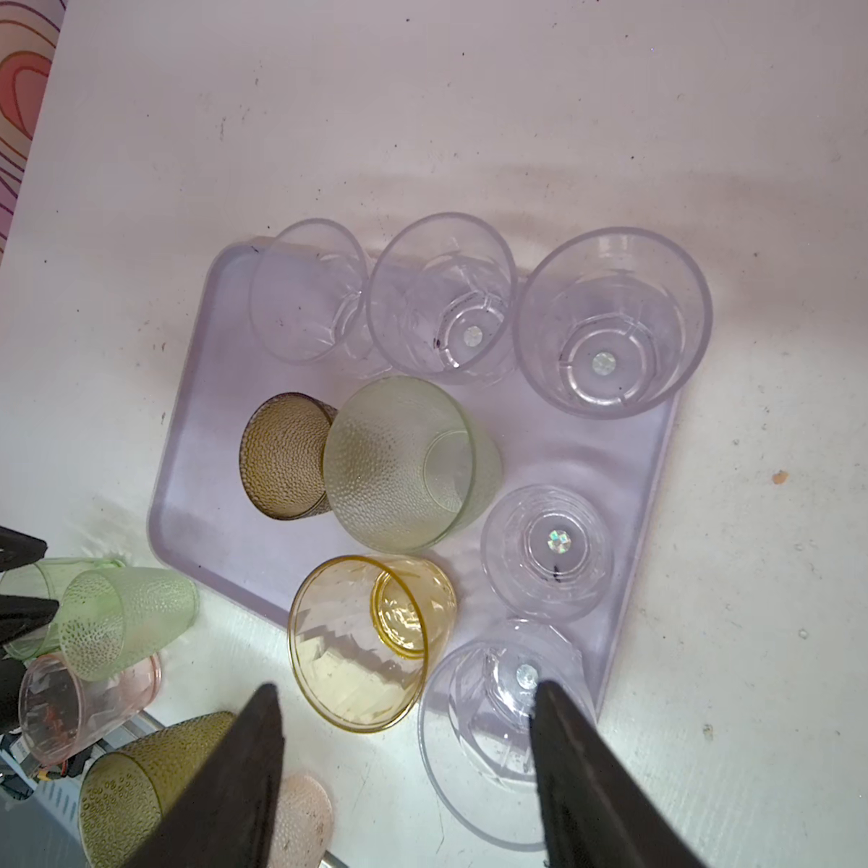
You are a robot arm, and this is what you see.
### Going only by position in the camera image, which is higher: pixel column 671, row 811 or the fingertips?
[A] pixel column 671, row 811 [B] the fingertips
B

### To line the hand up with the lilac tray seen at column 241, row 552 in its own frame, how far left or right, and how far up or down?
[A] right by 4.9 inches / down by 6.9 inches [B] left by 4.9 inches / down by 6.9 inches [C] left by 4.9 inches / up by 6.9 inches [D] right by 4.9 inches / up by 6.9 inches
B

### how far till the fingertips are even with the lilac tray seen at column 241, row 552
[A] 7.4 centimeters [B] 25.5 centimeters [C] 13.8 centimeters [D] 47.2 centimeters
B

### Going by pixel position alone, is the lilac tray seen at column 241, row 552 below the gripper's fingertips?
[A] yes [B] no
B

